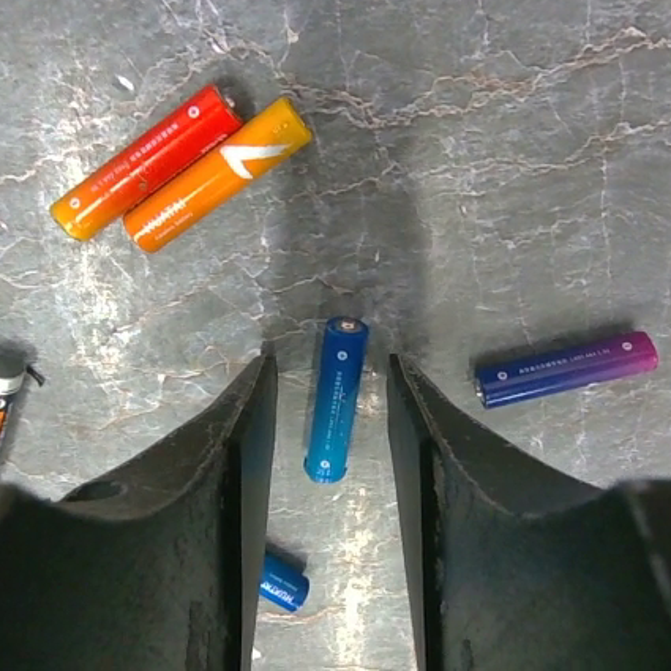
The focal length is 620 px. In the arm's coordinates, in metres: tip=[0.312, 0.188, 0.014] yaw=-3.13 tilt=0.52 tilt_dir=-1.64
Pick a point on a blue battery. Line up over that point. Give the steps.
Blue battery: pixel (346, 338)
Spot straight below the gripper: (328, 368)
Offset right in the picture ≈ 0.004 m
Offset up in the picture ≈ 0.009 m
Picture right, in the arm's axes = (cos(yaw), sin(yaw)) = (cos(-3.13), sin(-3.13)) = (-1.000, -0.012)
Picture up, in the arm's axes = (-sin(yaw), cos(yaw)) = (0.012, -1.000)
Move = offset right × picture right + offset up × picture up = 0.004 × (-1.000, -0.012) + 0.009 × (0.012, -1.000) = (-0.004, -0.009) m
New position = tip + move = (0.312, 0.188) + (-0.004, -0.009) = (0.308, 0.179) m
Distance to move = √((-0.004)² + (-0.009)²) = 0.010 m
Lined up to begin with (within 0.02 m)? 0.010 < 0.02, so yes
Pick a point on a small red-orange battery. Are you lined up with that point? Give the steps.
Small red-orange battery: pixel (206, 119)
Spot straight below the gripper: (328, 368)
Offset right in the picture ≈ -0.024 m
Offset up in the picture ≈ 0.059 m
Picture right, in the arm's axes = (cos(yaw), sin(yaw)) = (cos(-3.13), sin(-3.13)) = (-1.000, -0.012)
Picture up, in the arm's axes = (-sin(yaw), cos(yaw)) = (0.012, -1.000)
Move = offset right × picture right + offset up × picture up = -0.024 × (-1.000, -0.012) + 0.059 × (0.012, -1.000) = (0.025, -0.059) m
New position = tip + move = (0.312, 0.188) + (0.025, -0.059) = (0.337, 0.129) m
Distance to move = √(0.025² + (-0.059)²) = 0.064 m
Lined up (within 0.02 m)? 0.064 ≥ 0.02, so no
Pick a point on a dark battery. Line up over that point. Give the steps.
Dark battery: pixel (2, 371)
Spot straight below the gripper: (328, 368)
Offset right in the picture ≈ -0.075 m
Offset up in the picture ≈ 0.004 m
Picture right, in the arm's axes = (cos(yaw), sin(yaw)) = (cos(-3.13), sin(-3.13)) = (-1.000, -0.012)
Picture up, in the arm's axes = (-sin(yaw), cos(yaw)) = (0.012, -1.000)
Move = offset right × picture right + offset up × picture up = -0.075 × (-1.000, -0.012) + 0.004 × (0.012, -1.000) = (0.075, -0.003) m
New position = tip + move = (0.312, 0.188) + (0.075, -0.003) = (0.387, 0.185) m
Distance to move = √(0.075² + (-0.003)²) = 0.075 m
Lined up to begin with (within 0.02 m)? 0.075 ≥ 0.02, so no
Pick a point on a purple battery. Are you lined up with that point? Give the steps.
Purple battery: pixel (622, 356)
Spot straight below the gripper: (328, 368)
Offset right in the picture ≈ 0.070 m
Offset up in the picture ≈ 0.003 m
Picture right, in the arm's axes = (cos(yaw), sin(yaw)) = (cos(-3.13), sin(-3.13)) = (-1.000, -0.012)
Picture up, in the arm's axes = (-sin(yaw), cos(yaw)) = (0.012, -1.000)
Move = offset right × picture right + offset up × picture up = 0.070 × (-1.000, -0.012) + 0.003 × (0.012, -1.000) = (-0.070, -0.004) m
New position = tip + move = (0.312, 0.188) + (-0.070, -0.004) = (0.242, 0.184) m
Distance to move = √((-0.070)² + (-0.004)²) = 0.070 m
Lined up (within 0.02 m)? 0.070 ≥ 0.02, so no
